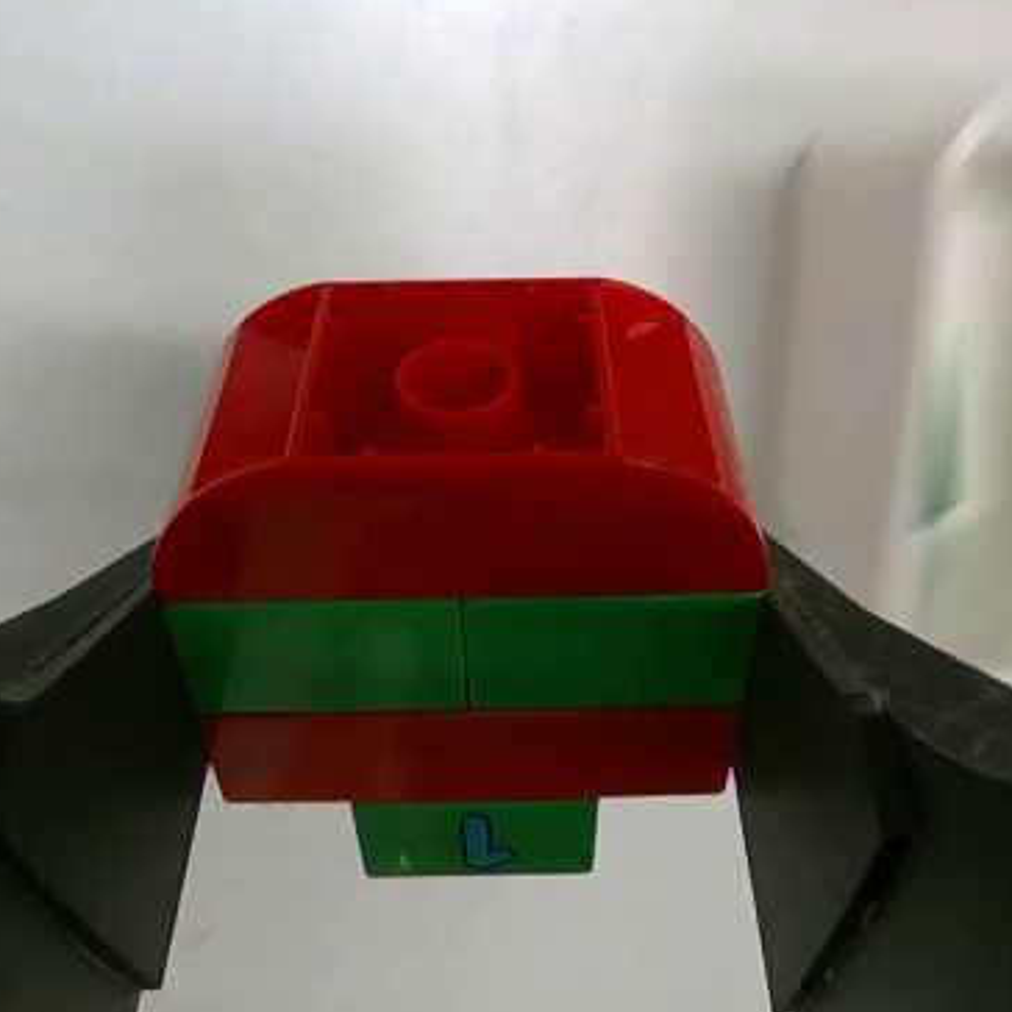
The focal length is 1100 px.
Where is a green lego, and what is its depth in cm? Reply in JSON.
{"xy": [251, 654], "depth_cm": 11.9}
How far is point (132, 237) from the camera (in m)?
0.291
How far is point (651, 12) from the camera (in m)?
0.311
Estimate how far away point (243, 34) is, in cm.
28.5
